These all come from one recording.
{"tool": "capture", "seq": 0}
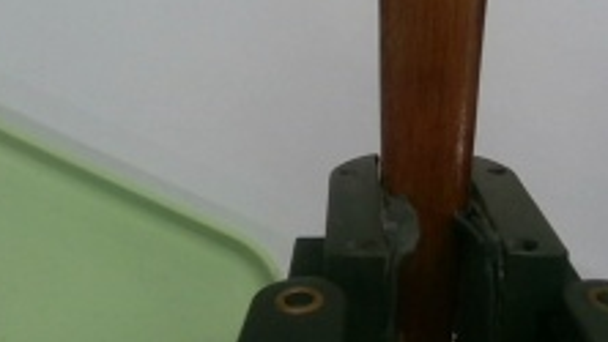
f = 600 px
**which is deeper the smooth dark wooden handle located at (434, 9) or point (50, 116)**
Between the smooth dark wooden handle located at (434, 9) and point (50, 116), the greater distance from the camera belongs to point (50, 116).

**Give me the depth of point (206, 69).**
In this image, the depth of point (206, 69) is roughly 26.5 cm.

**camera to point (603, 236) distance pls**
The depth of point (603, 236) is 22.2 cm.

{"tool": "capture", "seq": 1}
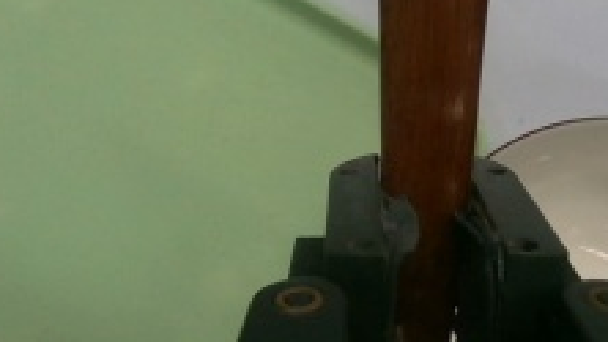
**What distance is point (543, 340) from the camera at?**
From the viewpoint of this photo, point (543, 340) is 7.2 cm away.

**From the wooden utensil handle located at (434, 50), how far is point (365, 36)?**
Measured in 3D, the distance from the wooden utensil handle located at (434, 50) to point (365, 36) is 17.6 cm.

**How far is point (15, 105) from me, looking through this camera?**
The estimated depth of point (15, 105) from the camera is 26.3 cm.

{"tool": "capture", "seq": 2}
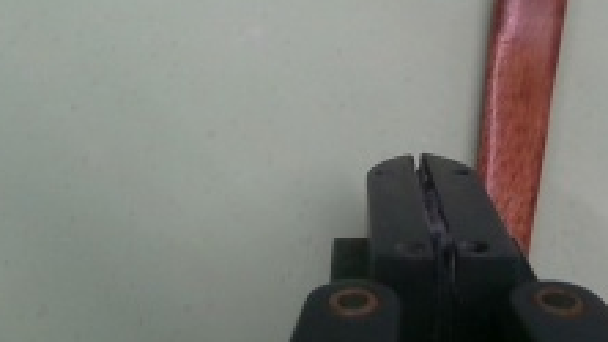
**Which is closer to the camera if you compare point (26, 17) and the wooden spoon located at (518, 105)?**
Of the wooden spoon located at (518, 105) and point (26, 17), the one nearer the lens is the wooden spoon located at (518, 105).

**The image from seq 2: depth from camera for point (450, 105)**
Judging by eye, point (450, 105) is 13.4 cm from the camera.

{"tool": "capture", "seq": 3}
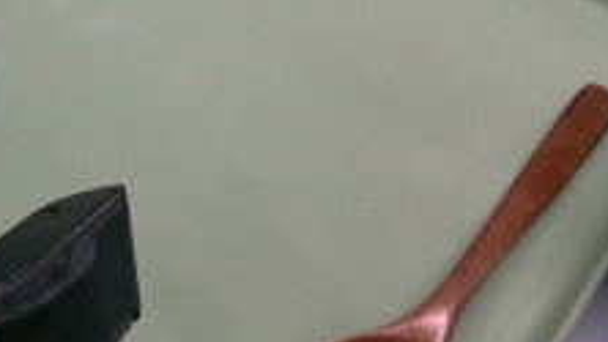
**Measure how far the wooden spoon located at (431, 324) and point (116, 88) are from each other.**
The 3D distance between the wooden spoon located at (431, 324) and point (116, 88) comes to 14.2 cm.

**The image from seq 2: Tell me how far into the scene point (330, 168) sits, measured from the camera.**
Point (330, 168) lies at roughly 13.5 cm from the camera.

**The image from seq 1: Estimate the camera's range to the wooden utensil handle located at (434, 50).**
From where the picture was taken, the wooden utensil handle located at (434, 50) is about 7.4 cm away.

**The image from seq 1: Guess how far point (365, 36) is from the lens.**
Seen from the camera, point (365, 36) lies at a depth of 24.5 cm.

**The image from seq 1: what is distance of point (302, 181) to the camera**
Point (302, 181) has a depth from the camera of 23.8 cm.

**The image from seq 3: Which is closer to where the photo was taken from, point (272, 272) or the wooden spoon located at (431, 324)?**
Of point (272, 272) and the wooden spoon located at (431, 324), the lower depth value goes to the wooden spoon located at (431, 324).

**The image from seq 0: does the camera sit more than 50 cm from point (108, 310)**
no

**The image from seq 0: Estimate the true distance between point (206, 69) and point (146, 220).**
Measured in 3D, the distance from point (206, 69) to point (146, 220) is 7.2 cm.

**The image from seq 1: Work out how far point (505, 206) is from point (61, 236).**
distance from point (505, 206) to point (61, 236) is roughly 20.4 cm

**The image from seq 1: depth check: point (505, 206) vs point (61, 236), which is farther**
Checking point (505, 206) against point (61, 236), the farther from the camera turns out to be point (61, 236).

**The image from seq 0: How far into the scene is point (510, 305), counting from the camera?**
The distance between the lens and point (510, 305) is 7.2 cm.

